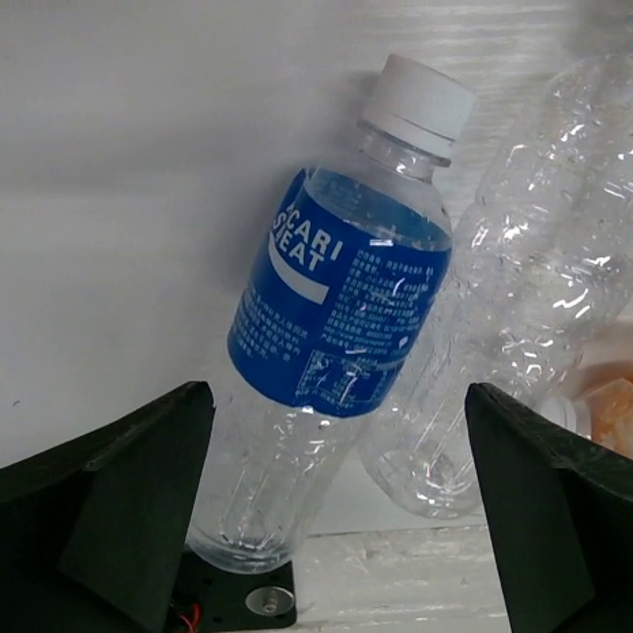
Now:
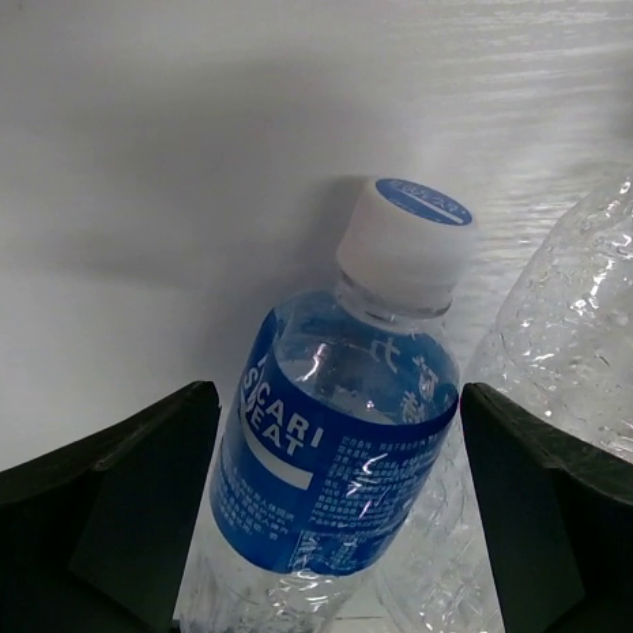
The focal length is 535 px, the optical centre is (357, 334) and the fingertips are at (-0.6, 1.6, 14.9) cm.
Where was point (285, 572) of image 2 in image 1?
[291, 404]
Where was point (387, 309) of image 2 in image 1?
[401, 157]
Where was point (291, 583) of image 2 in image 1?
[295, 419]
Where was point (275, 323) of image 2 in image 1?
[305, 174]
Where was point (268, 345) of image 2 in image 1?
[299, 188]
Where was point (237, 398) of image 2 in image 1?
[265, 240]
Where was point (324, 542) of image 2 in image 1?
[329, 368]
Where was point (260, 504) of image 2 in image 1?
[279, 323]
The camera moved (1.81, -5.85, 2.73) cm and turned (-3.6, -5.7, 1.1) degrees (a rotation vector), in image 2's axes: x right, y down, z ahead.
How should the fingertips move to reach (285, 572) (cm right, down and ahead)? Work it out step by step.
Same point in image 1: (291, 404)
Lens distortion: small
With the camera's turn undone = (291, 404) rotated by (3.6, 5.7, -1.1) degrees = (346, 370)
Shift in y = 370 - 572 = -202 px
Pixels from centre = 370 - 334 = 36 px
Depth = (focal length * move down - pixels from centre * move ahead) / shift = (535 * (-5.85) - 36 * 2.73) / (-202) = (-3129.75 - 98.28) / (-202) = -3228.03 / (-202) = 16.0 cm
Right of the camera = (x - centre x) * depth / focal length = (285 - 357) * 16.0 / 535 = -2.2 cm
Down from the camera = (y - centre y) * depth / focal length = (572 - 334) * 16.0 / 535 = 7.1 cm
Offset = (right, down, depth) - fingertips = (-2.2, 7.1, 16.0) - (-0.6, 1.6, 14.9) = (-1.6, 5.5, 1.1) cm
Would the fingertips close on that exact spot? no
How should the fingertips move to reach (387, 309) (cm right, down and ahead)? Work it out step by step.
Same point in image 1: (401, 157)
Lens distortion: small
With the camera's turn undone = (401, 157) rotated by (3.6, 5.7, -1.1) degrees = (453, 115)
Shift in y = 115 - 309 = -194 px
Pixels from centre = 115 - 334 = -219 px
Depth = (focal length * move down - pixels from centre * move ahead) / shift = (535 * (-5.85) - (-219) * 2.73) / (-194) = (-3129.75 - (-597.87)) / (-194) = -2531.88 / (-194) = 13.1 cm
Right of the camera = (x - centre x) * depth / focal length = (387 - 357) * 13.1 / 535 = 0.7 cm
Down from the camera = (y - centre y) * depth / focal length = (309 - 334) * 13.1 / 535 = -0.6 cm
Offset = (right, down, depth) - fingertips = (0.7, -0.6, 13.1) - (-0.6, 1.6, 14.9) = (1.3, -2.2, -1.8) cm
Would the fingertips close on that exact spot? no
